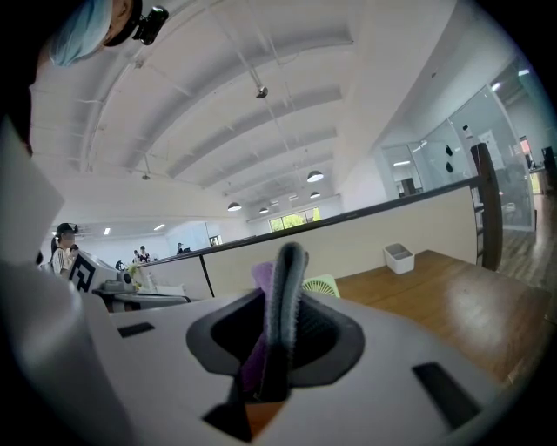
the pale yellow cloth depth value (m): No pale yellow cloth in view.
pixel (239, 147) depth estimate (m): 3.40
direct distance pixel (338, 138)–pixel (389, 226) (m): 4.42
